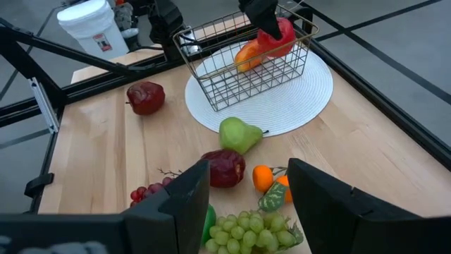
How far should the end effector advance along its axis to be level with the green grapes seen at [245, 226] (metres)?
About 0.152 metres.
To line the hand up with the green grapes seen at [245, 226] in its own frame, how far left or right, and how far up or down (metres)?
0.016 metres right, then 0.184 metres down.
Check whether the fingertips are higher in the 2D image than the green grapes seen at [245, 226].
Yes.
